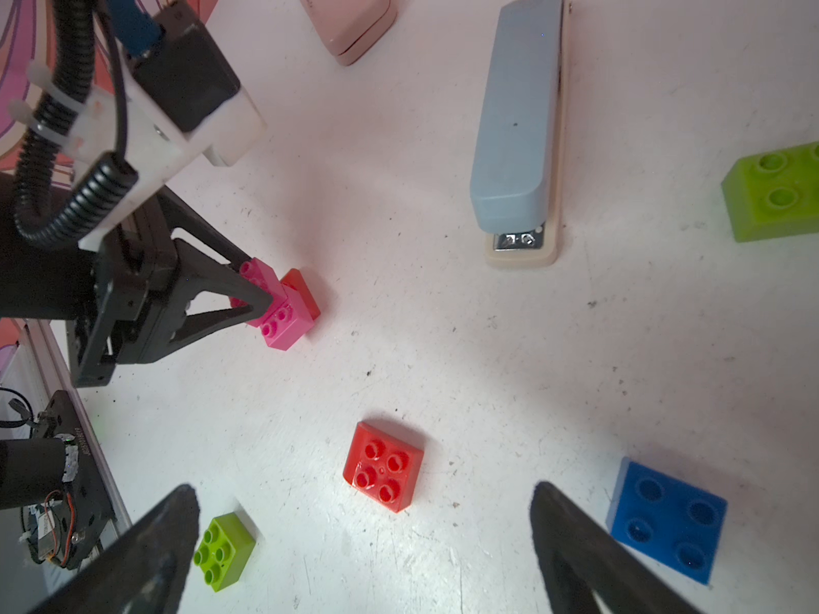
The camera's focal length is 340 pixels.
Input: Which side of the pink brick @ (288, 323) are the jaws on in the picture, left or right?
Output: right
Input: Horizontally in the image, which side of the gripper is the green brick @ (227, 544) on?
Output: left
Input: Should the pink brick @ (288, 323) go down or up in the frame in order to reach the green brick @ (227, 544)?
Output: down
